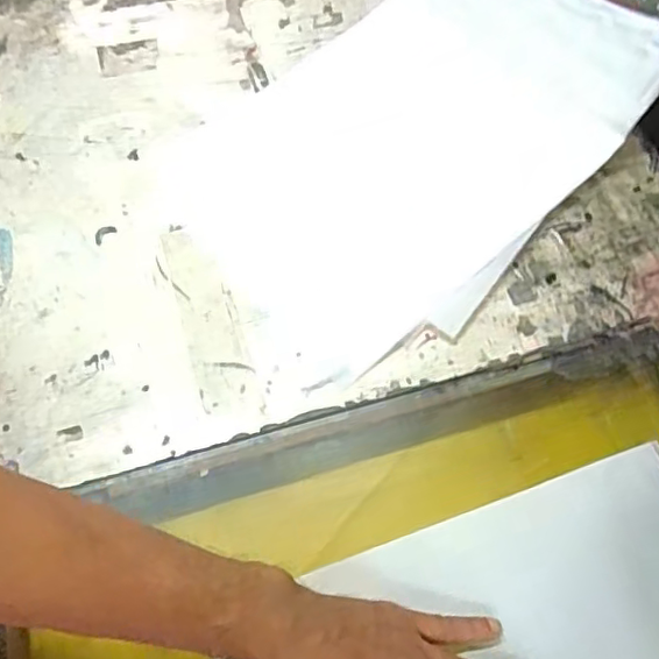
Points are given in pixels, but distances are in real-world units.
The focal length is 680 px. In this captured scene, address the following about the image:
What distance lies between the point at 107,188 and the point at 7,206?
85 millimetres

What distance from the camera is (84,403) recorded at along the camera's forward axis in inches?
20.16

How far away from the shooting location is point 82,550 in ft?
1.118

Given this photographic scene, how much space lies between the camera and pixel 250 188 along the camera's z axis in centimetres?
61.1

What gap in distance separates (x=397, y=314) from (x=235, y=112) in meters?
0.262

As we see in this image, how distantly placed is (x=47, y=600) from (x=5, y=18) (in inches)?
23.71

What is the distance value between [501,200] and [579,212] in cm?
7.7

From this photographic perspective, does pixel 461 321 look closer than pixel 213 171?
Yes

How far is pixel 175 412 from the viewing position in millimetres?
512

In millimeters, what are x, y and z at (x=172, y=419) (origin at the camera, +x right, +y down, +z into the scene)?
(-117, 67, 510)

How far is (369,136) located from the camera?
2.062ft

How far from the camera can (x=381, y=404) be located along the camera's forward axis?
526 millimetres

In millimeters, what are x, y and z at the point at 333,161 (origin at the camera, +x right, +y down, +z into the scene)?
(4, -154, 625)

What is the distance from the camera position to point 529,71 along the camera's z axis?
612mm

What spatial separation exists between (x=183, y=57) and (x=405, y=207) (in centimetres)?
27.6

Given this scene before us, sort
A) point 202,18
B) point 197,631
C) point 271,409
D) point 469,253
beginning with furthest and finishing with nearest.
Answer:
point 202,18 → point 469,253 → point 271,409 → point 197,631

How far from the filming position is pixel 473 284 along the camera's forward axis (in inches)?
22.14

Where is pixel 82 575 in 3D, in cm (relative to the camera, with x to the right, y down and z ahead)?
(-12.3, 12.3, 34.1)

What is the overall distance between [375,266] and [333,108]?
7.03 inches

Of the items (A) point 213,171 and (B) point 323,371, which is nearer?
(B) point 323,371

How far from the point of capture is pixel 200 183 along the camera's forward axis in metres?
0.610

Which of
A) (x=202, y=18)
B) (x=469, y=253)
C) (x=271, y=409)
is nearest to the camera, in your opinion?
(x=271, y=409)

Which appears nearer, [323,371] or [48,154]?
[323,371]
